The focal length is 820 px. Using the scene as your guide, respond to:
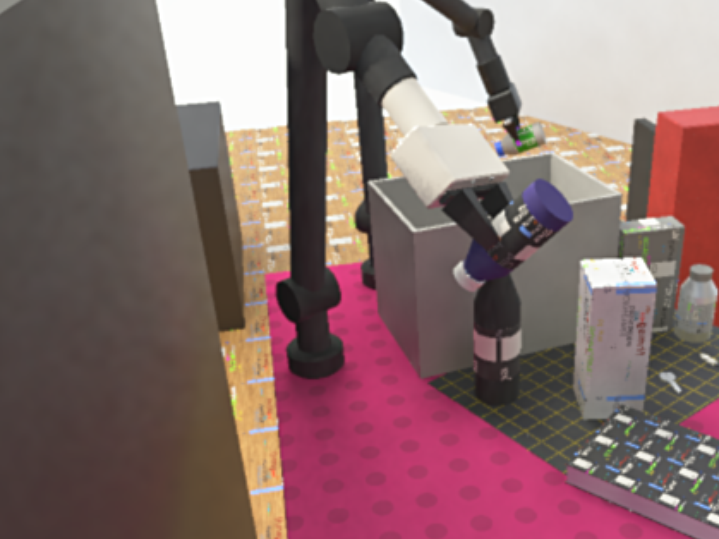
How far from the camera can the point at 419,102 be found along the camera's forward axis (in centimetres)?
78.8

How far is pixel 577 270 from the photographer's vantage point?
3.688 ft

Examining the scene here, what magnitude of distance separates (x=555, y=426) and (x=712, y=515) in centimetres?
23.7

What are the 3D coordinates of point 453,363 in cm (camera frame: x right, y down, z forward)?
(13.1, 13.0, 112.9)

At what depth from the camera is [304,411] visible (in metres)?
1.080

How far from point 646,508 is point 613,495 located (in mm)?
38

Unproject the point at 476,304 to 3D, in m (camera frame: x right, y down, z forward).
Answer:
(0.145, 0.044, 1.011)

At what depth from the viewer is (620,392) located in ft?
3.245

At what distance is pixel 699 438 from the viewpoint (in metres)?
0.916

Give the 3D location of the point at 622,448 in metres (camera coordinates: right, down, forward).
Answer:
(0.300, 0.205, 0.912)

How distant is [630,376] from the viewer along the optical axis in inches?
38.52

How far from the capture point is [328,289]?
3.643 feet

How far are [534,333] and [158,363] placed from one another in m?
0.555

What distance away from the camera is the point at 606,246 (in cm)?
112.1

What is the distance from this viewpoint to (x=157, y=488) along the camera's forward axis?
0.712m
